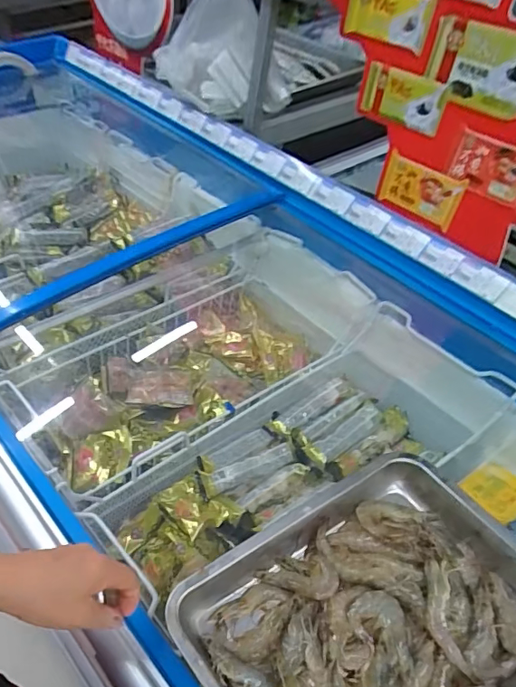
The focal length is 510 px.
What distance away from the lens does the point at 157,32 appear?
4.936 feet

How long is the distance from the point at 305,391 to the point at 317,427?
0.335 feet

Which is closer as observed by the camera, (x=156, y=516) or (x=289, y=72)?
(x=156, y=516)

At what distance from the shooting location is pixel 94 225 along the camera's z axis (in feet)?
4.763

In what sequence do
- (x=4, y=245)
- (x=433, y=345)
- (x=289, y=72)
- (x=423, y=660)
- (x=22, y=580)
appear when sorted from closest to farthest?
(x=22, y=580) → (x=423, y=660) → (x=433, y=345) → (x=4, y=245) → (x=289, y=72)

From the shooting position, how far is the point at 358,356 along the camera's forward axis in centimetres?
110.8

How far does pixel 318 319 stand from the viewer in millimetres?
1210

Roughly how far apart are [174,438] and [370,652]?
460 millimetres

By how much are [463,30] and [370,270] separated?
0.357 metres

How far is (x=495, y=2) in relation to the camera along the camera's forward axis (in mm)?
904

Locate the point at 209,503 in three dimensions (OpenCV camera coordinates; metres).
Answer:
(-0.081, 0.273, 0.822)

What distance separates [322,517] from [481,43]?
73.4 centimetres

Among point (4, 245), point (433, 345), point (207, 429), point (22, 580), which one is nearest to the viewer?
point (22, 580)

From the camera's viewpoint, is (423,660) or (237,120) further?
(237,120)

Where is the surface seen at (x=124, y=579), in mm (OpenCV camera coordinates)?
(-115, 208, 399)

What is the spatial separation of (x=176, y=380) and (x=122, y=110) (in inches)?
39.37

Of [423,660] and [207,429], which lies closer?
[423,660]

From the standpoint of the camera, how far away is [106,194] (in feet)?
5.127

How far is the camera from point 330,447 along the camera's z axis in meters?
0.947

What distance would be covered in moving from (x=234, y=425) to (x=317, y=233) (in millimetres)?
438

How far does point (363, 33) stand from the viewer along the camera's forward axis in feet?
3.452

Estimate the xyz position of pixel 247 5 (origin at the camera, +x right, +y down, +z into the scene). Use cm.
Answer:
(-4.5, -65.8, 124.4)

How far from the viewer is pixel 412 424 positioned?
41.13 inches
